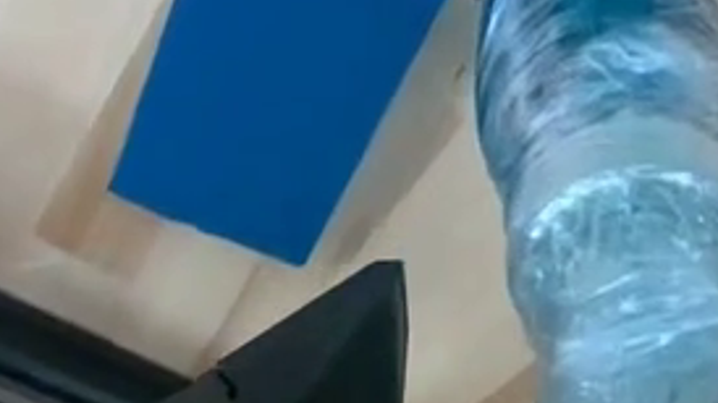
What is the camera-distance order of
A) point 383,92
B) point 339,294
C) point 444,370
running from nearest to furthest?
1. point 339,294
2. point 383,92
3. point 444,370

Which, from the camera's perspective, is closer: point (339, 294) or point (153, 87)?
point (339, 294)

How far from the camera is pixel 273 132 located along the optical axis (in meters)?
0.259

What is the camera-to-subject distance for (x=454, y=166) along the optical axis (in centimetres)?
26.5

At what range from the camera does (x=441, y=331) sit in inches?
12.03

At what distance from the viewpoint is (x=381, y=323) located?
9.2 centimetres

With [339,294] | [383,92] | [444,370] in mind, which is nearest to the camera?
[339,294]

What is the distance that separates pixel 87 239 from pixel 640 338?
24.6 centimetres

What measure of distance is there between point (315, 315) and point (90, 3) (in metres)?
0.188

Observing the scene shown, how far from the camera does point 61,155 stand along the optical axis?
0.285 meters

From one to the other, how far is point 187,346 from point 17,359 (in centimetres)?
5.3

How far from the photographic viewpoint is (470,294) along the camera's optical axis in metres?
0.294

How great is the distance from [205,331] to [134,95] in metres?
0.094

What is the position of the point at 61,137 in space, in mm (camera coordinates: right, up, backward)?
(-88, 20, -281)

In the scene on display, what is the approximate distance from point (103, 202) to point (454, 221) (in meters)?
0.112

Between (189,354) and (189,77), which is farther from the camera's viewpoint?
(189,354)

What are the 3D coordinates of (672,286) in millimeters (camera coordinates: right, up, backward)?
(33, -9, -85)

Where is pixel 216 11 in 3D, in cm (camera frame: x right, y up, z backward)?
(-3.7, 5.1, -23.8)

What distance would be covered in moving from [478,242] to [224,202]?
0.081 metres

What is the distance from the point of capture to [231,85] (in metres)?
0.251

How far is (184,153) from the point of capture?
26.7cm

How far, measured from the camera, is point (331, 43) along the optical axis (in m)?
0.239

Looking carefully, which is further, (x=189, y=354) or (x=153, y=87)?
(x=189, y=354)
